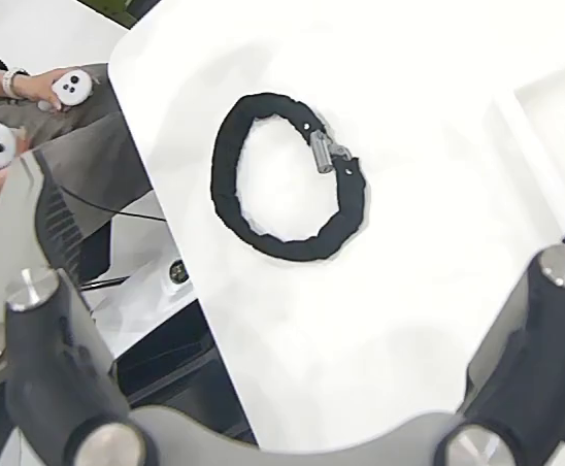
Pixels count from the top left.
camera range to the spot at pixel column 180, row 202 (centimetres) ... 68.0
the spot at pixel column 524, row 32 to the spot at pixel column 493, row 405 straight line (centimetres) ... 51.2
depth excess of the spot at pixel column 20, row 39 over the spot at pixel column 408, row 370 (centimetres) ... 136.7
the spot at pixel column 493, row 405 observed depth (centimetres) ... 7.2
